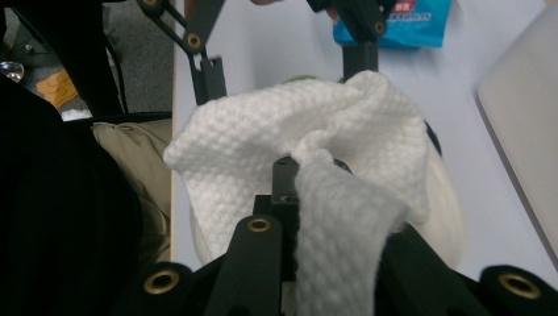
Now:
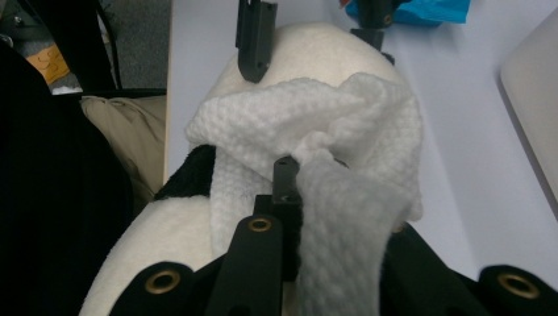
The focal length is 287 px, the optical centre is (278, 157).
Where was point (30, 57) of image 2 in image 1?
[41, 82]
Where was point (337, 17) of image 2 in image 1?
[326, 44]
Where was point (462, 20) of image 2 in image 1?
[439, 45]
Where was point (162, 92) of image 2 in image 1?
[167, 115]
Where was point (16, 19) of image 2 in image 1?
[27, 47]
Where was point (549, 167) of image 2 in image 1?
[523, 177]
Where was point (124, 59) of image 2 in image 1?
[129, 81]
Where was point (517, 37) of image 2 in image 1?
[493, 56]
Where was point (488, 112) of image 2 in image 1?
[468, 127]
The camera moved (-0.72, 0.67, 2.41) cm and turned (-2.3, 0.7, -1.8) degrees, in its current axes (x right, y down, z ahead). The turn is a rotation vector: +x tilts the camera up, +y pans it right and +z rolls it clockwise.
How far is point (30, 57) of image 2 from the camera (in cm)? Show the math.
Same point in image 1: (41, 82)
Lens distortion: small
Without the rotation = (41, 82) rotated by (2.3, -0.7, 1.8) degrees = (35, 61)
Parallax in x = 35 - 30 = 5 px, too small to triangulate
Depth by eye ≈ 106.4 cm
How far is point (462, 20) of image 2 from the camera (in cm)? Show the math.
Same point in image 1: (439, 45)
Lens distortion: small
Without the rotation = (439, 45) rotated by (2.3, -0.7, 1.8) degrees = (441, 37)
Parallax in x = 441 - 462 = -21 px
Pixels from centre = 441 - 278 = 163 px
Depth = (focal length * move right - pixels from centre * move ahead) / parallax = (287 * (-0.72) - 163 * 2.41) / (-21) = (-206.64 - 392.83) / (-21) = -599.47 / (-21) = 28.5 cm
